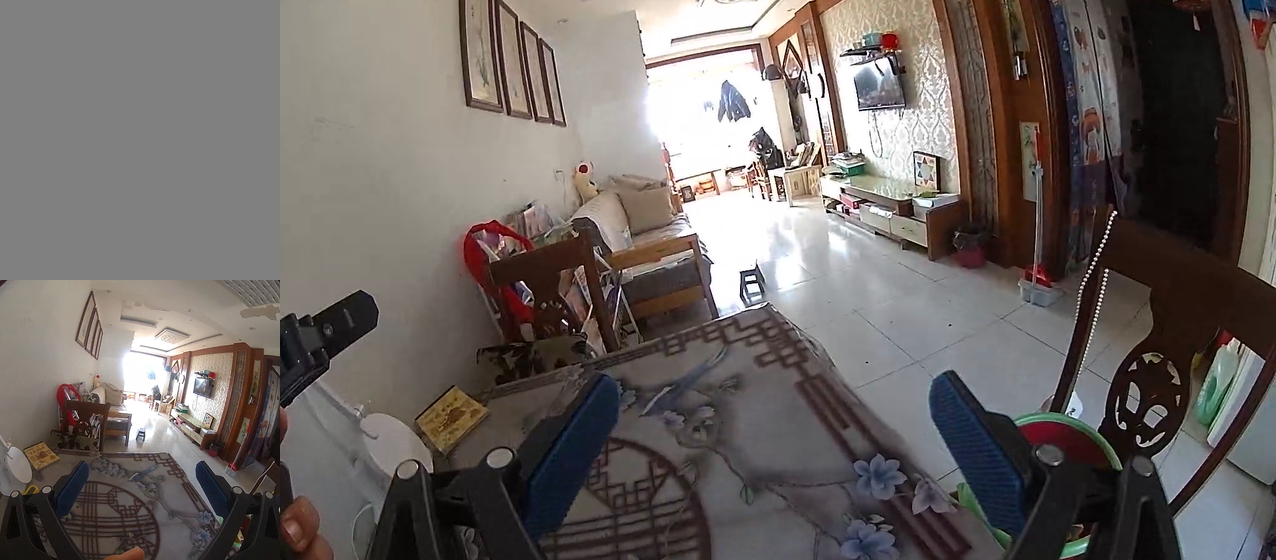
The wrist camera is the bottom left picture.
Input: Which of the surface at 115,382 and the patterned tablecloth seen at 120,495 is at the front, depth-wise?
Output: The patterned tablecloth seen at 120,495
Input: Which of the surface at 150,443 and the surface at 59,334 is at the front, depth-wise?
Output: The surface at 59,334
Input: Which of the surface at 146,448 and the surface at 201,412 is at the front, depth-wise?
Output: The surface at 146,448
